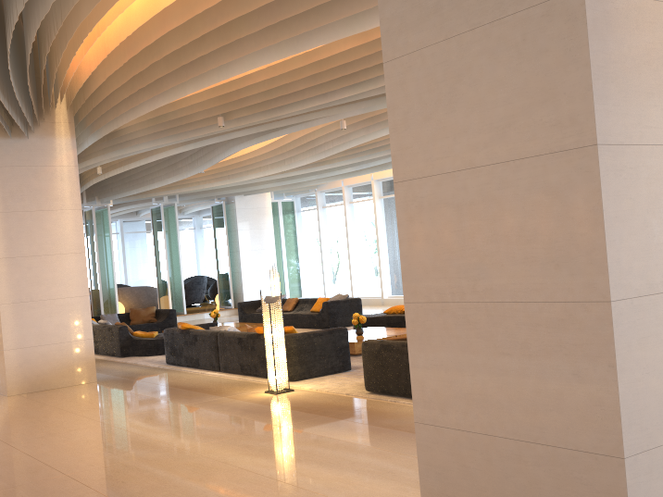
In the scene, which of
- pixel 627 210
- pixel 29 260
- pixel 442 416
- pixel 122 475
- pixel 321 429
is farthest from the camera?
pixel 29 260

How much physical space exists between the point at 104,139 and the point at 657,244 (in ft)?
38.1

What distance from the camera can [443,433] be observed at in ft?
13.4

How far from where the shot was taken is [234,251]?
24.4m

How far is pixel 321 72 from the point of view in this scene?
10191mm

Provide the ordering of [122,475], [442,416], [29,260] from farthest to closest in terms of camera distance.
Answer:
[29,260]
[122,475]
[442,416]

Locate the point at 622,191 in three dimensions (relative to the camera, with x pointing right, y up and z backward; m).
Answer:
(1.18, 0.23, -3.35)

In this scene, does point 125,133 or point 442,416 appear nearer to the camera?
point 442,416

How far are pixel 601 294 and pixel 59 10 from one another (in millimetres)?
5720

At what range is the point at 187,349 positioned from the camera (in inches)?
485

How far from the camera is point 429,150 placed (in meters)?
4.05

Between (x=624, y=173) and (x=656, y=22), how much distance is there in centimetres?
72

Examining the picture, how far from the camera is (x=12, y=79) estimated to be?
28.1 ft

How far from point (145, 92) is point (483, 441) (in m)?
7.25

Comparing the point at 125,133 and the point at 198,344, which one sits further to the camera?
the point at 125,133

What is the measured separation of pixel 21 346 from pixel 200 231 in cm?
2075

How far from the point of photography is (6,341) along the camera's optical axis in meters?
11.1

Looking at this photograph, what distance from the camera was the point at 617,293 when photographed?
10.8ft

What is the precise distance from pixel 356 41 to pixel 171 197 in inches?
615

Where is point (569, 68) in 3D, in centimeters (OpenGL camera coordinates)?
(96, 73, -336)

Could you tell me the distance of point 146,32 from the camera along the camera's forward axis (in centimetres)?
842

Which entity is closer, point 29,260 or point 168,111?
point 29,260

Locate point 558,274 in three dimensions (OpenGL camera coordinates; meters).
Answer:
(0.95, -0.11, -3.46)
